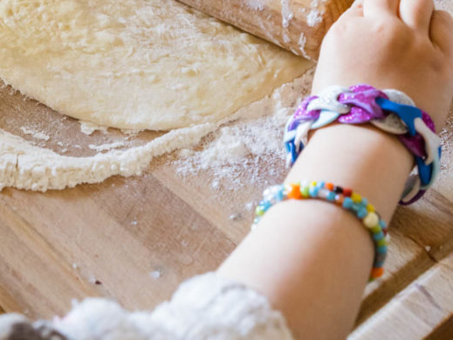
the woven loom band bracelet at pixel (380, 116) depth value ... 0.481 meters
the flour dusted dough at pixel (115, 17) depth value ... 0.621 meters
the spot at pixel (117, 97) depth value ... 0.581 meters
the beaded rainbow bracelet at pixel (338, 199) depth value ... 0.459 meters
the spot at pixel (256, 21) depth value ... 0.590 meters
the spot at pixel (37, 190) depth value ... 0.547 meters
